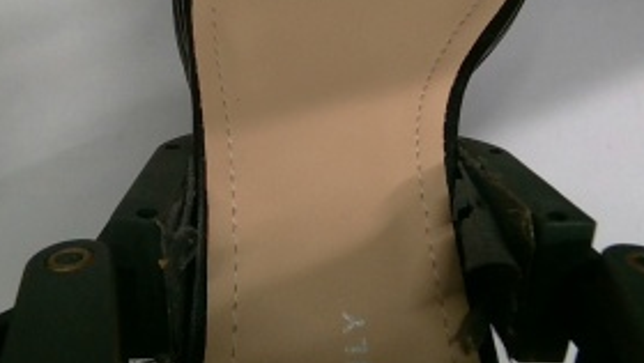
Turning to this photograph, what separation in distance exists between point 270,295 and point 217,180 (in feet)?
0.069

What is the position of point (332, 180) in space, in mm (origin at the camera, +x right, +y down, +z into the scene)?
(2, 0, 87)

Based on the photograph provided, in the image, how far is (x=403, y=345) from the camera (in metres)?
0.079

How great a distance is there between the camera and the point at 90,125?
128mm

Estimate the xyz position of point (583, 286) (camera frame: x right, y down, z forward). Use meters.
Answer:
(0.036, 0.014, 0.072)

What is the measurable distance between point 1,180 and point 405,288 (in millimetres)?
106

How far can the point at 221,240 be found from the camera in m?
0.082

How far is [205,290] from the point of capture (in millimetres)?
79

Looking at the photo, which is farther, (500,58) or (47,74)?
(500,58)

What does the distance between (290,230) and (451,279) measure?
0.089ft

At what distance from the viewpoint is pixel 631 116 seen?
15.5 centimetres

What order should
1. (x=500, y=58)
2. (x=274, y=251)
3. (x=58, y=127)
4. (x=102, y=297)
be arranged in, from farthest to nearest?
1. (x=500, y=58)
2. (x=58, y=127)
3. (x=274, y=251)
4. (x=102, y=297)

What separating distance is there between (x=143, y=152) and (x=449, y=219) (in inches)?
3.26

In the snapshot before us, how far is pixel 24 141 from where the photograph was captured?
0.125 m

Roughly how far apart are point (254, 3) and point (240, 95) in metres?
0.018

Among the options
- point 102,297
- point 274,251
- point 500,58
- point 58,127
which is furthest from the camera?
point 500,58

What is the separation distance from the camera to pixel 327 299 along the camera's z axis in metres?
0.081

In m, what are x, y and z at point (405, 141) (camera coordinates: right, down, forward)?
(0.015, -0.007, 0.089)

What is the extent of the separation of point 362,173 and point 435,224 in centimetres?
1.5

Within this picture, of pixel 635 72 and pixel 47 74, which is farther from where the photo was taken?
pixel 635 72

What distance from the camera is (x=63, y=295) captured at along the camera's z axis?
0.060m

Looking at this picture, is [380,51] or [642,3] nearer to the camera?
[380,51]

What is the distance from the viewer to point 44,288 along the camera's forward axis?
0.060 m
